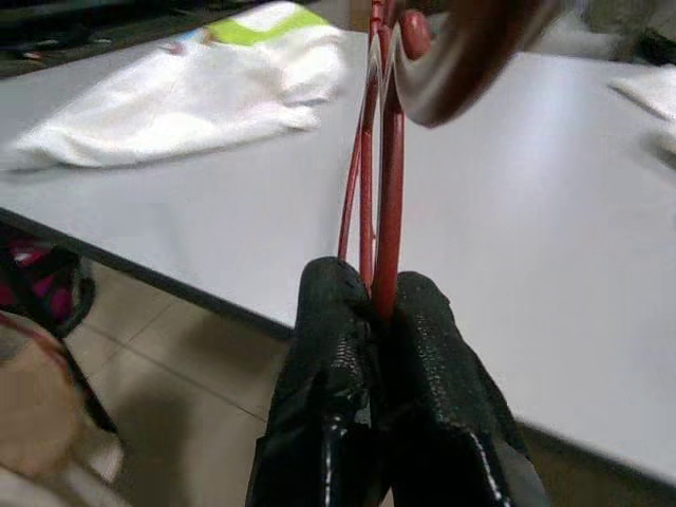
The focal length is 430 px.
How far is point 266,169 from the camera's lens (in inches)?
14.22

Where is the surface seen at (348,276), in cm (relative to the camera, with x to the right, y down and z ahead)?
(0.2, 0.4, 8.1)

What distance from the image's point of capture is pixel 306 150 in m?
0.389

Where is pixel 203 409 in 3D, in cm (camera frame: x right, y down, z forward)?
(-28.5, 33.6, 92.4)

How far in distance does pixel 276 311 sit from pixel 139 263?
9.7cm

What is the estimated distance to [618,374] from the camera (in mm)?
208

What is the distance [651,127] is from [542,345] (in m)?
0.380

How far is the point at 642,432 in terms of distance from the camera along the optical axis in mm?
185

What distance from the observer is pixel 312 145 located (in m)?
0.396

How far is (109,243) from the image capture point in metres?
0.281

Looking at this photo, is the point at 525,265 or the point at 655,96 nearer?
the point at 525,265

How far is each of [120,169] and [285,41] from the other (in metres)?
0.268

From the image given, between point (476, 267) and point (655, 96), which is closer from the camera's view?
point (476, 267)

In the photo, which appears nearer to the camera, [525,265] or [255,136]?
[525,265]

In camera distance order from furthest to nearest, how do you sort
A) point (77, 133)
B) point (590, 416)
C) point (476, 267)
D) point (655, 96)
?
point (655, 96)
point (77, 133)
point (476, 267)
point (590, 416)

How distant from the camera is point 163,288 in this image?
0.861 ft

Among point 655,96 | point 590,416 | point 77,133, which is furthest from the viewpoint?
point 655,96

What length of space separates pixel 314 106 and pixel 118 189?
22.2 centimetres

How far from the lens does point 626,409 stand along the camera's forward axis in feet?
0.635

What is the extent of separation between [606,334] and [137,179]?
0.344 meters

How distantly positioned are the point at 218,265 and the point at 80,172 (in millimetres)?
179

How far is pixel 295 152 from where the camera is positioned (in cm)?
38.6

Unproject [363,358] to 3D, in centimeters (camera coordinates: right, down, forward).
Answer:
(0.4, 1.6, 6.3)
